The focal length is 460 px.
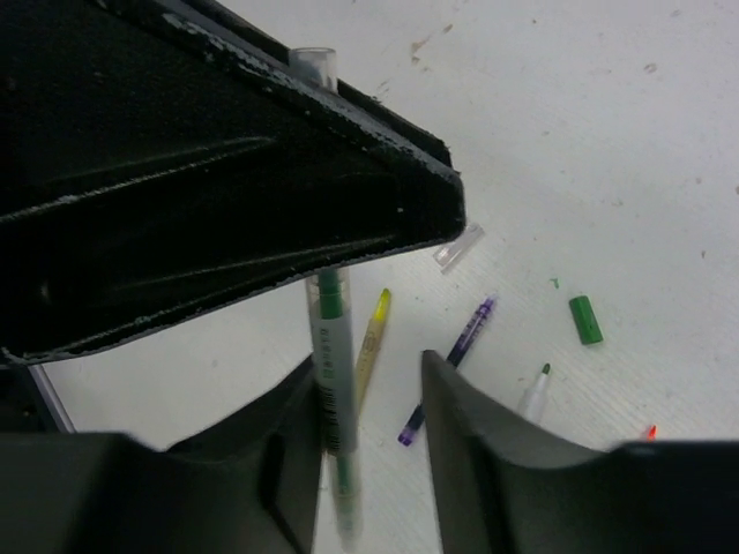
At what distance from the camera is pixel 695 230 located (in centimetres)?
28.6

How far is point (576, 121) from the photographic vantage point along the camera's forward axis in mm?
329

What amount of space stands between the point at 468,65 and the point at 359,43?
4.30 inches

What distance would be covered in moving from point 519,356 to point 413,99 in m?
0.226

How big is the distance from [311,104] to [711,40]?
1.208 ft

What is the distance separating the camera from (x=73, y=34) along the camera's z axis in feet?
0.201

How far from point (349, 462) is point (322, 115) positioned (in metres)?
0.088

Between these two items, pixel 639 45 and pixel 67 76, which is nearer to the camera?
pixel 67 76

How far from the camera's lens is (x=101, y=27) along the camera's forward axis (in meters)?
0.061

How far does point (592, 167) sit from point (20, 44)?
0.327 metres

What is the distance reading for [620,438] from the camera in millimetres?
273

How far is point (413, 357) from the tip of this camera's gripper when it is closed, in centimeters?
18.2

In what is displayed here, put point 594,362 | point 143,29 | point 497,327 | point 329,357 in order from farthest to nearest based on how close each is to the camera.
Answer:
1. point 497,327
2. point 594,362
3. point 329,357
4. point 143,29

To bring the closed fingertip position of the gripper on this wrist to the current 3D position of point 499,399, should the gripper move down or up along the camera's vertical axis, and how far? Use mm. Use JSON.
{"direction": "down", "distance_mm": 59}

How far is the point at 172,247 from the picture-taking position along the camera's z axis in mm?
78

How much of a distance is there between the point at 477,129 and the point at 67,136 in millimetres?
327

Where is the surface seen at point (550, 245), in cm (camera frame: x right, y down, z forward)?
(11.9, -2.7, 31.4)

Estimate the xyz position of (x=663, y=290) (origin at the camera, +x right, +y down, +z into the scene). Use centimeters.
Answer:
(17.9, 0.4, 28.3)

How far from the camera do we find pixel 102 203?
0.234ft

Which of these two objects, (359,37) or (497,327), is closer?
(497,327)

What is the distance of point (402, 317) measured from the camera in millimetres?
337

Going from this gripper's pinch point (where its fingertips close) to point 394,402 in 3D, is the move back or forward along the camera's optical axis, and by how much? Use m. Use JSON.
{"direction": "forward", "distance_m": 0.174}

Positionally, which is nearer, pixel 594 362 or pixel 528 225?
pixel 594 362

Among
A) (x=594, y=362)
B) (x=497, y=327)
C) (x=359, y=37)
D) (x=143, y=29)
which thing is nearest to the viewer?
(x=143, y=29)

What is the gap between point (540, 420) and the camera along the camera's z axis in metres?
0.289

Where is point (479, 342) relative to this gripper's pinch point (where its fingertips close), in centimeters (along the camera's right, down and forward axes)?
(7.1, 2.2, 16.4)

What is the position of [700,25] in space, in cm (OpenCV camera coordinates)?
(22.6, -18.2, 31.6)
